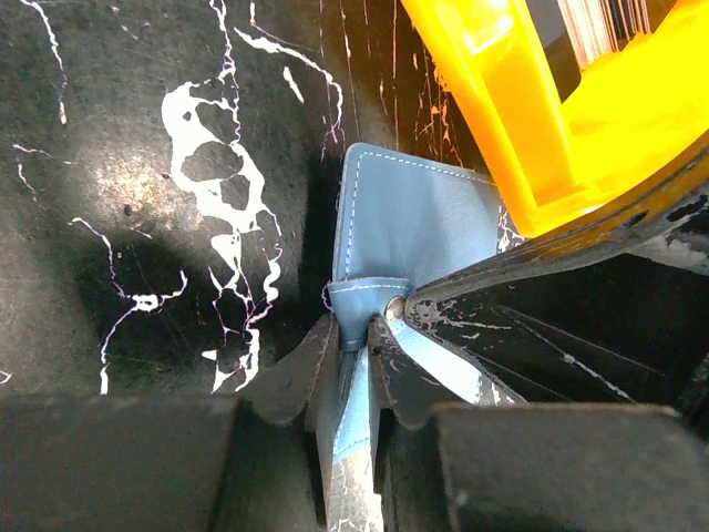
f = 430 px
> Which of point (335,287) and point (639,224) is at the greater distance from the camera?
Point (335,287)
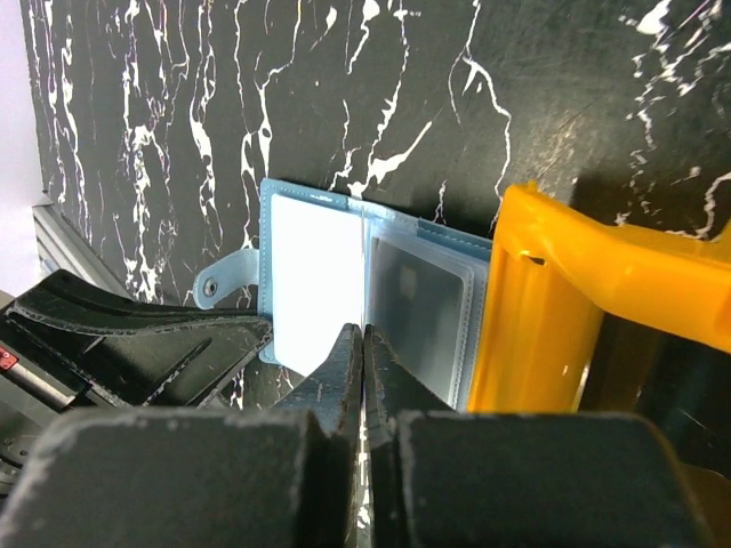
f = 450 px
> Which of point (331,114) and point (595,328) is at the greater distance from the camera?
Point (331,114)
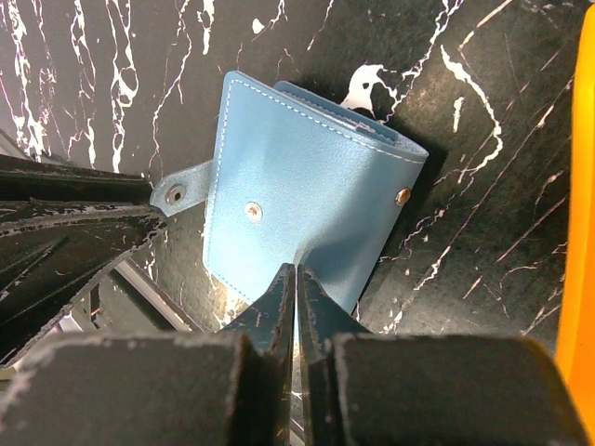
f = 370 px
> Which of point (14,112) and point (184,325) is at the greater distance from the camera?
Point (14,112)
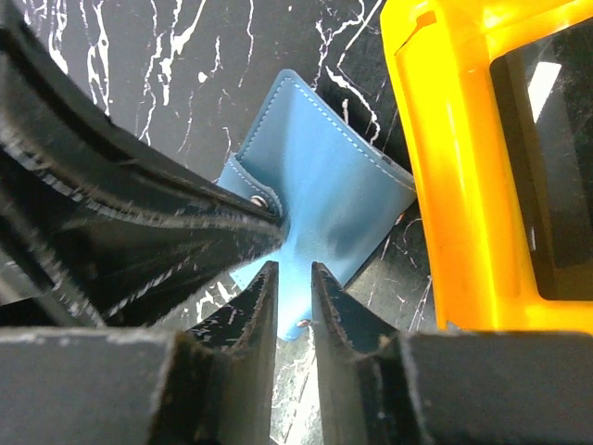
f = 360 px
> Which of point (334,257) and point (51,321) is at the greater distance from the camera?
Point (334,257)
